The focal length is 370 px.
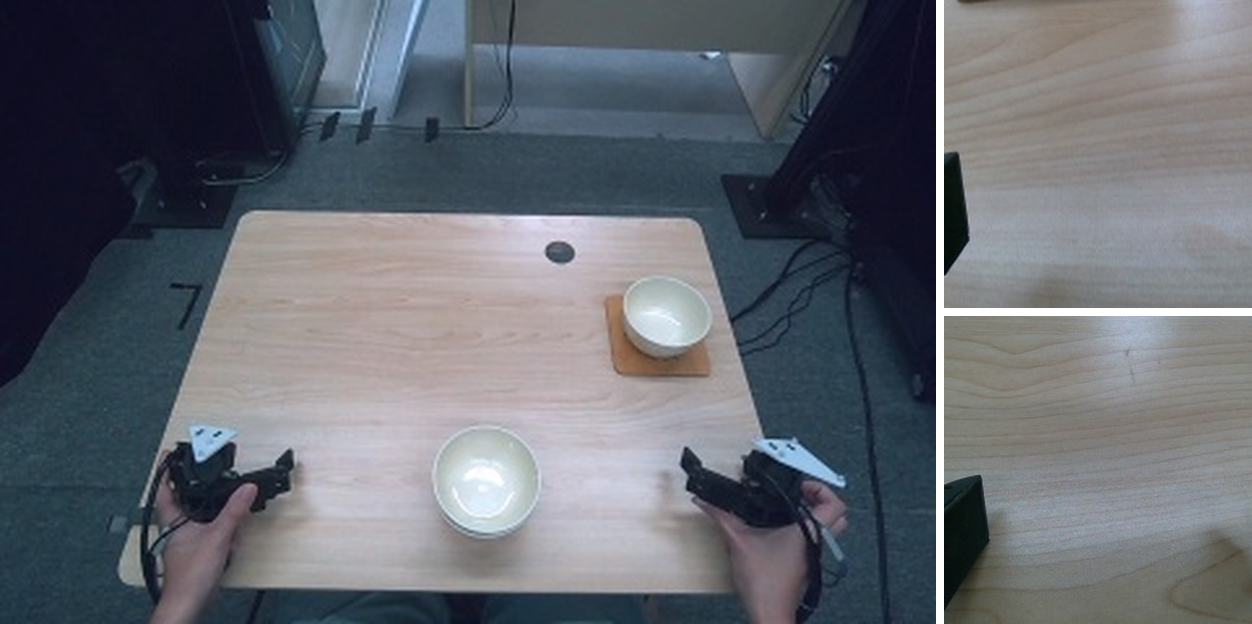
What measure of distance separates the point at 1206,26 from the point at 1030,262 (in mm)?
119

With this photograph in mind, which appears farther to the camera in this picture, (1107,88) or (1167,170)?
(1107,88)

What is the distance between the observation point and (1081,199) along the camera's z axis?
0.127 metres

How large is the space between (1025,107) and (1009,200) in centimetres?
4.2

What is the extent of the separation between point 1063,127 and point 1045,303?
64 millimetres

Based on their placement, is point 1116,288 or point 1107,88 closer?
point 1116,288

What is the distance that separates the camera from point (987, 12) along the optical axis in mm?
193

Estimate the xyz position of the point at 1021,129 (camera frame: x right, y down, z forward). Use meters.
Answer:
(-0.030, -0.010, 0.148)

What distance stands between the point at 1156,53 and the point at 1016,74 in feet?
0.203

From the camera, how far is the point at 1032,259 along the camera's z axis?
0.120 meters

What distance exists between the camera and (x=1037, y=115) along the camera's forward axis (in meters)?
0.150

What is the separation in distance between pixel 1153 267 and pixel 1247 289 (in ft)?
0.088

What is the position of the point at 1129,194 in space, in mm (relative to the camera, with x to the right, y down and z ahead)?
(11, 13, 125)

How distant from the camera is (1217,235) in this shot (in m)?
0.112

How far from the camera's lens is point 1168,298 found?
0.105m

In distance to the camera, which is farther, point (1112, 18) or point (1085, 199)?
point (1112, 18)

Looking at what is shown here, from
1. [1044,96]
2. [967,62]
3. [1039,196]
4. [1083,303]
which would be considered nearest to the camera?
[1083,303]

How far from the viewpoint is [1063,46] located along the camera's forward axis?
16.8 centimetres

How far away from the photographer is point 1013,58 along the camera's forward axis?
6.71 inches

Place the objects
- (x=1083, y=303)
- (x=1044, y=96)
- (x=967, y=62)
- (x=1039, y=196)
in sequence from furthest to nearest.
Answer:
(x=967, y=62) > (x=1044, y=96) > (x=1039, y=196) > (x=1083, y=303)

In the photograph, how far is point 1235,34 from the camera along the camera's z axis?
152mm

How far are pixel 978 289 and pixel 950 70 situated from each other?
104mm

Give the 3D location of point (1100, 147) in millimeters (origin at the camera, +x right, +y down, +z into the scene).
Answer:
(1, -2, 137)
